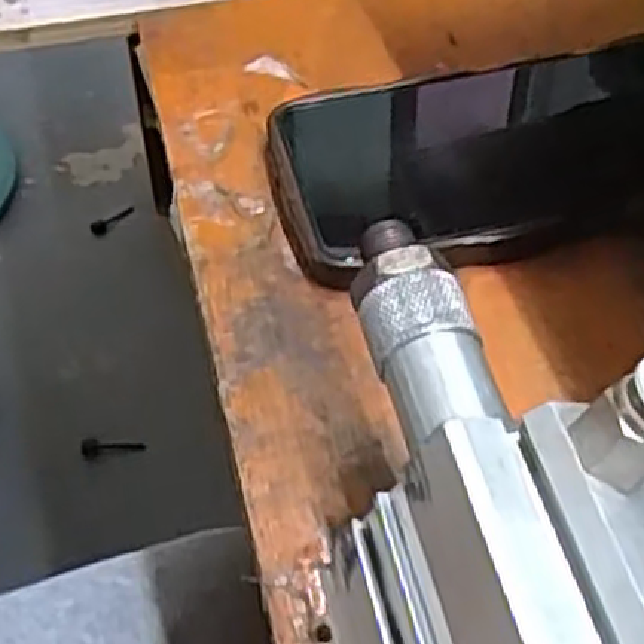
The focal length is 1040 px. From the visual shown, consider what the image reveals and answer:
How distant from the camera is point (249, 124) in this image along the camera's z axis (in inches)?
14.22

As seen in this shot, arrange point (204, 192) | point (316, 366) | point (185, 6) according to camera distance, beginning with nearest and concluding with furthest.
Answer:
point (316, 366)
point (204, 192)
point (185, 6)

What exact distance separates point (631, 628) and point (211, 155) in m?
0.231

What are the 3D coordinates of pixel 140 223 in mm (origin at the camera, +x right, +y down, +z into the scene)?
(-225, -123, 1275)

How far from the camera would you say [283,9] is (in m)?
0.402

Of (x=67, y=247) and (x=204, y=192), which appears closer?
(x=204, y=192)

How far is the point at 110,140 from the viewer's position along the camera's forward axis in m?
1.372

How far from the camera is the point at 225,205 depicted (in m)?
0.337

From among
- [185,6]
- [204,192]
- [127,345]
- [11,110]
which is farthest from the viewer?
[11,110]

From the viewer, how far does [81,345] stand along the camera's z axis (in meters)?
1.227

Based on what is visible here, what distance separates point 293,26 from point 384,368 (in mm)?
215

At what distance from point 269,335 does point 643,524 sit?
153 millimetres

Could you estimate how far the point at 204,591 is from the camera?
459mm

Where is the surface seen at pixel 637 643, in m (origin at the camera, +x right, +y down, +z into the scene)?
(0.046, 0.047, 0.160)

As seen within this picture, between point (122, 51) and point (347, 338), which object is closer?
point (347, 338)

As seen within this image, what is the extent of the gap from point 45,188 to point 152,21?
3.106 ft

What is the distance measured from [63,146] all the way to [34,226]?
171mm

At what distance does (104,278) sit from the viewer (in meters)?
1.245

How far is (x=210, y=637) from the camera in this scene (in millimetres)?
445

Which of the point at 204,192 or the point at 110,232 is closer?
the point at 204,192

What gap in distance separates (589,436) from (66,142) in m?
1.299

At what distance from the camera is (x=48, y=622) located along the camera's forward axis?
435mm

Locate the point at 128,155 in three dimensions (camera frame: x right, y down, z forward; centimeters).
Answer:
(-25.8, -22.3, 136.2)
